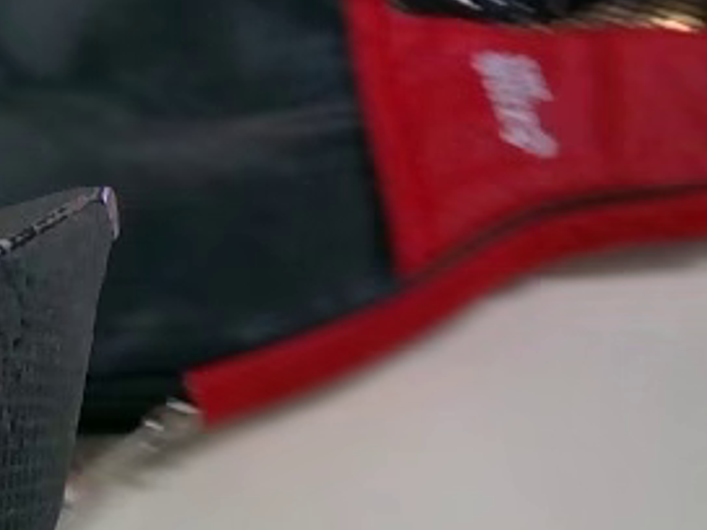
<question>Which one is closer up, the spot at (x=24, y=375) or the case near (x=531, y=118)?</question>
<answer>the spot at (x=24, y=375)</answer>
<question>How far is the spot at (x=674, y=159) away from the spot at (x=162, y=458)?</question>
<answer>14.2 centimeters</answer>
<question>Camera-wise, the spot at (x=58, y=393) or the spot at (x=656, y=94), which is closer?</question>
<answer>the spot at (x=58, y=393)</answer>
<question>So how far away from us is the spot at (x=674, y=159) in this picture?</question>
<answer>25.7 centimeters</answer>
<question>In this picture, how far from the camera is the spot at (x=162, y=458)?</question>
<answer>22.5 centimeters</answer>
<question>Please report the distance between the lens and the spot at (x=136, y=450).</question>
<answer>22.6 centimeters</answer>
